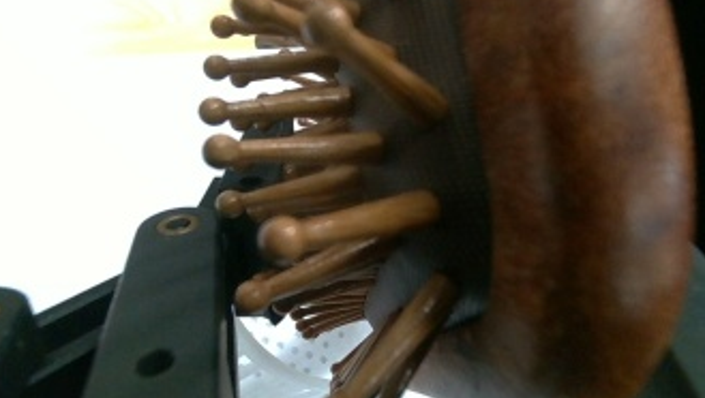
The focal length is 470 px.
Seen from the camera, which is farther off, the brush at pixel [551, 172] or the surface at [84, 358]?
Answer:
surface at [84, 358]
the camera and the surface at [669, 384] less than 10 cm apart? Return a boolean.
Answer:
True
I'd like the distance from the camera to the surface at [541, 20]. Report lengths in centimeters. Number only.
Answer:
4.6
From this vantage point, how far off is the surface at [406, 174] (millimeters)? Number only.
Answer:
72
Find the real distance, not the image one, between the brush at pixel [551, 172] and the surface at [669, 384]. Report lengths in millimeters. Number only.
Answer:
29
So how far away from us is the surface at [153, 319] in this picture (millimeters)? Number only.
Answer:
61
